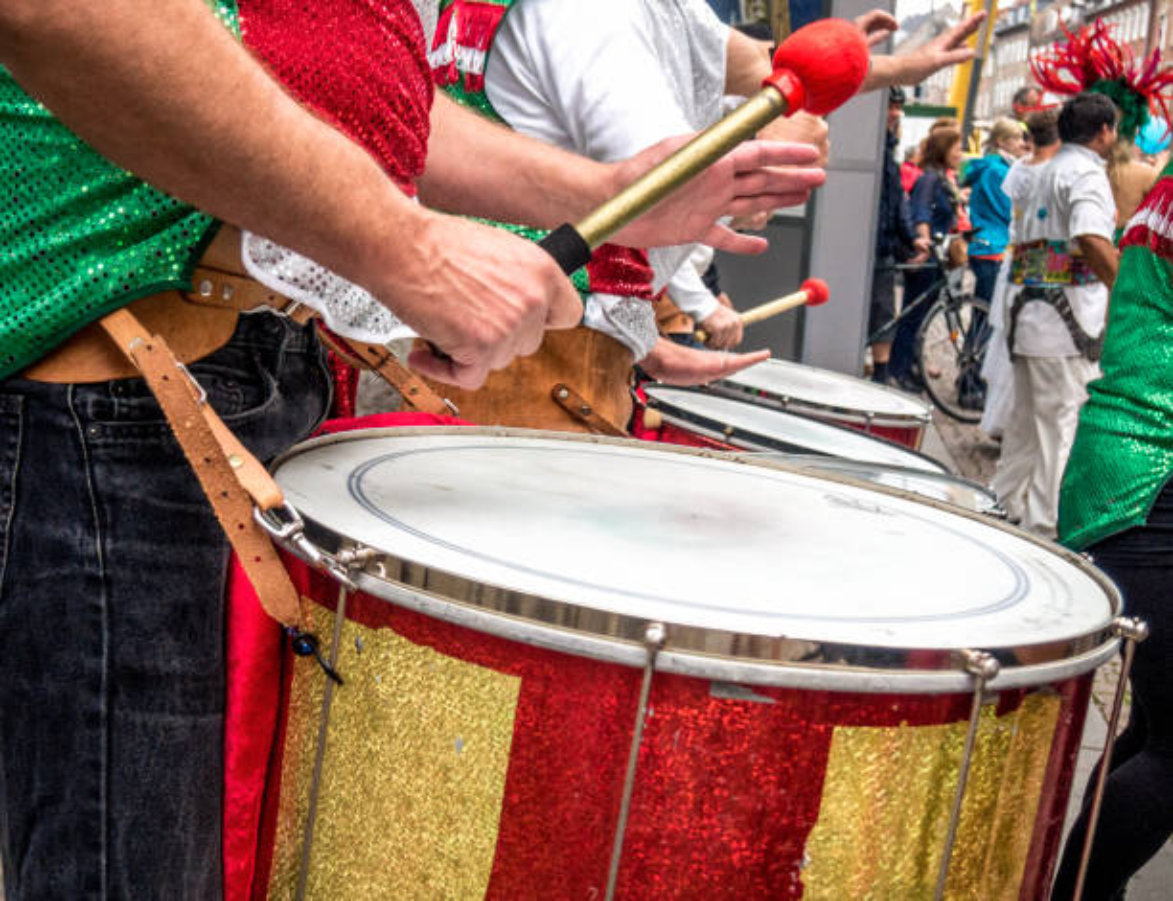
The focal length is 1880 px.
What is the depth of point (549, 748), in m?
1.769
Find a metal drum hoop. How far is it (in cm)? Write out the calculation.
Location: (765, 439)
Edges: (646, 401), (945, 466)
Apparent span = sqrt((945 - 646)^2 + (466 - 401)^2) = 306 px
True span ≈ 47.8 cm
Distance = focal length * true span / apparent span = 1880 * 47.8 / 306 = 293.7 cm
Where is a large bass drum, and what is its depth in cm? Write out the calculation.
Location: (834, 399)
Edges: (717, 382), (928, 422)
Apparent span = sqrt((928 - 717)^2 + (422 - 382)^2) = 215 px
True span ≈ 40.8 cm
Distance = focal length * true span / apparent span = 1880 * 40.8 / 215 = 356.8 cm
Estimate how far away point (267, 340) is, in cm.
190.8
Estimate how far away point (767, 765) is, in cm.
175.2
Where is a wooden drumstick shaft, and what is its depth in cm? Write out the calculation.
Location: (781, 305)
Edges: (696, 338), (825, 288)
Apparent span = sqrt((825 - 696)^2 + (338 - 288)^2) = 138 px
True span ≈ 25.5 cm
Distance = focal length * true span / apparent span = 1880 * 25.5 / 138 = 347.4 cm
